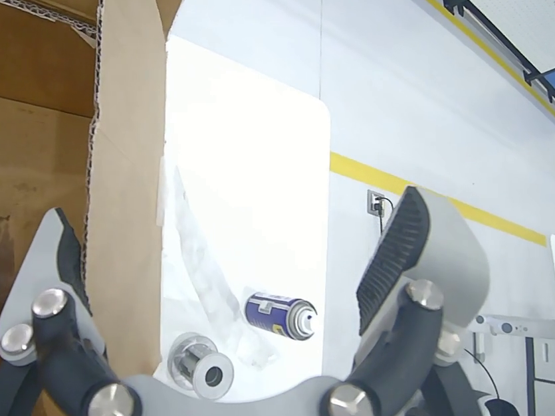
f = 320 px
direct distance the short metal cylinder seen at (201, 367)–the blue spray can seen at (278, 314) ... 94mm
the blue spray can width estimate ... 39mm
